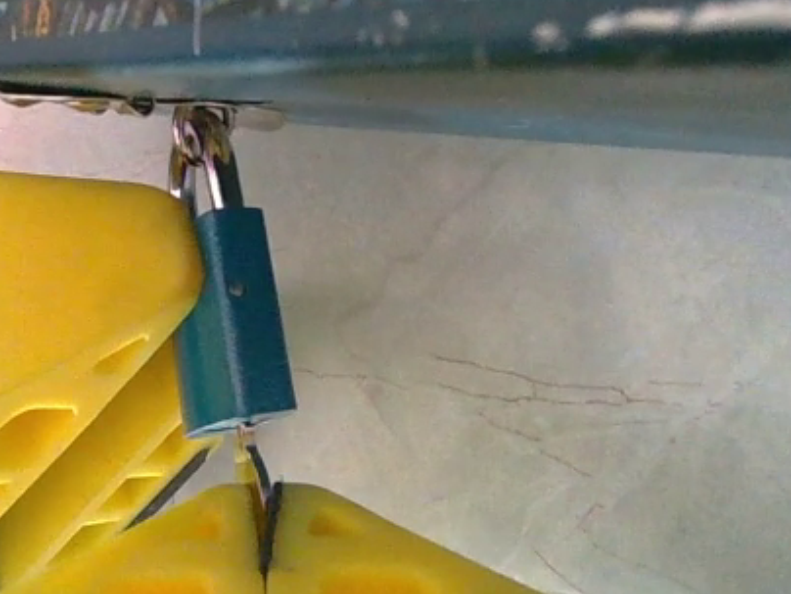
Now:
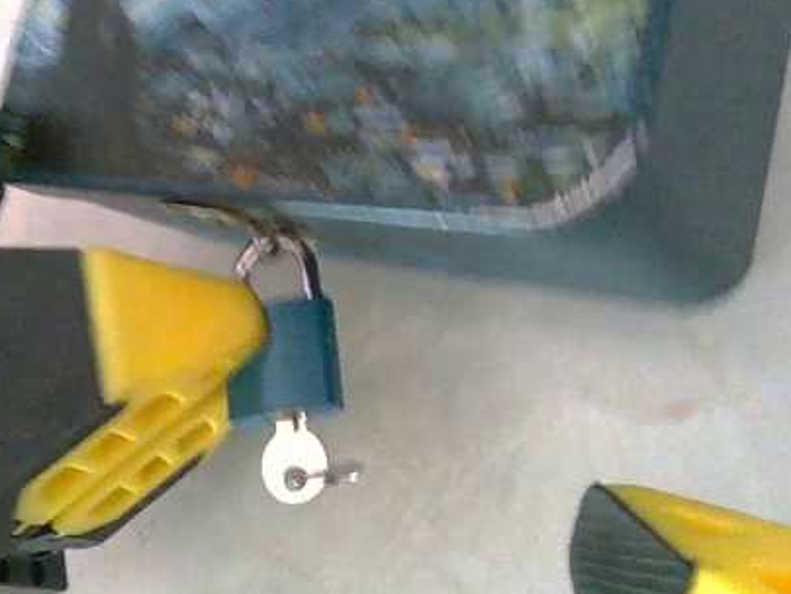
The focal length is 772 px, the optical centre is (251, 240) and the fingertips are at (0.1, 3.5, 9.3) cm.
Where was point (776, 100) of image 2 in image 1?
out of view
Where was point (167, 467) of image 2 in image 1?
[154, 481]
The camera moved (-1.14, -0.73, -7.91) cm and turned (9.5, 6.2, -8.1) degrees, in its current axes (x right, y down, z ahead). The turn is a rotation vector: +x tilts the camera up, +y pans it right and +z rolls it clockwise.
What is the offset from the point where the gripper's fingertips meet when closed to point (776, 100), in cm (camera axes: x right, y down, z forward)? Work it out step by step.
In image 1: out of view, so can't triangulate
Depth: about 14.6 cm
Right of the camera: about 10.1 cm
Down from the camera: about -2.7 cm
Offset = (right, down, depth) - fingertips = (10.1, -2.7, 14.6) - (0.1, 3.5, 9.3) = (10.0, -6.2, 5.3) cm
Between the fingers? no
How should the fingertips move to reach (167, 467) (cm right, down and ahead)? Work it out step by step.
In image 1: (154, 481)
Lens distortion: small
Corrected for the turn = (154, 481) rotated by (-9.5, -6.2, 8.1) degrees = (12, 614)
Parallax in x = 12 - 167 = -155 px
Pixels from centre = 12 - 251 = -239 px
Depth = (focal length * move right - pixels from centre * move ahead) / parallax = (772 * (-1.14) - (-239) * (-7.91)) / (-155) = (-880.08 - 1890.49) / (-155) = -2770.57 / (-155) = 17.9 cm
Right of the camera = (x - centre x) * depth / focal length = (167 - 251) * 17.9 / 772 = -1.9 cm
Down from the camera = (y - centre y) * depth / focal length = (467 - 240) * 17.9 / 772 = 5.3 cm
Offset = (right, down, depth) - fingertips = (-1.9, 5.3, 17.9) - (0.1, 3.5, 9.3) = (-2.0, 1.8, 8.6) cm
Between the fingers? no
